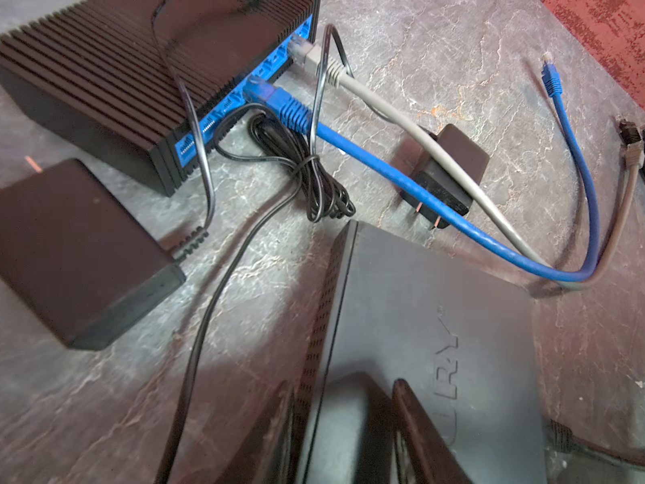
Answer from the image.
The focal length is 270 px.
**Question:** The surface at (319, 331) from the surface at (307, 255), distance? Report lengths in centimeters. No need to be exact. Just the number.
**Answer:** 4

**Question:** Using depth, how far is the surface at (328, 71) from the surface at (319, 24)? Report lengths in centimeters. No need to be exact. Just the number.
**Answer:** 8

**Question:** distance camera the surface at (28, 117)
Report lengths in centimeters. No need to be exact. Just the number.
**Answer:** 13

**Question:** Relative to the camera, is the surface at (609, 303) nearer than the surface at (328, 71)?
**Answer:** No

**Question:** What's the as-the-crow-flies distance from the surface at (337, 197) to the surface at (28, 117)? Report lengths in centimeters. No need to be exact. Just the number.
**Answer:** 14

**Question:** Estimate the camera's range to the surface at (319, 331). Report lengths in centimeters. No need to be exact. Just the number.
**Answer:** 11

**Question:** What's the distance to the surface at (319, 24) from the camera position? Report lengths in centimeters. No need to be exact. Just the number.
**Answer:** 20

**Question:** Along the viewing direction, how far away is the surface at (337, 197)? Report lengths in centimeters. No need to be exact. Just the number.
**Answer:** 13

